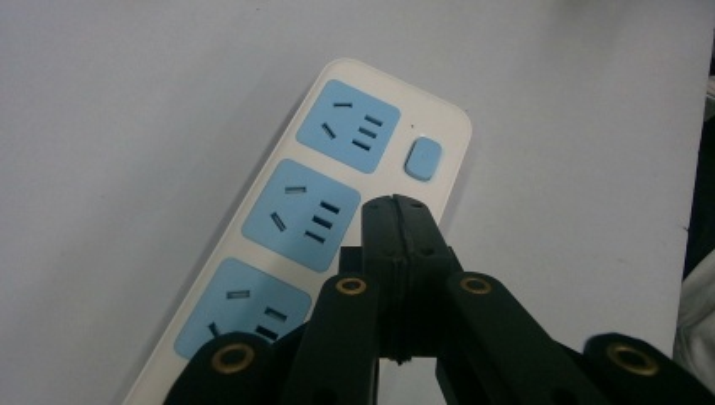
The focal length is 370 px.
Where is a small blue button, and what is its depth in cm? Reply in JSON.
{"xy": [424, 157], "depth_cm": 14.9}
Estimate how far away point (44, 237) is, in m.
0.150
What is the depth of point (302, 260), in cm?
13.2
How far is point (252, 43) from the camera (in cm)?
19.2
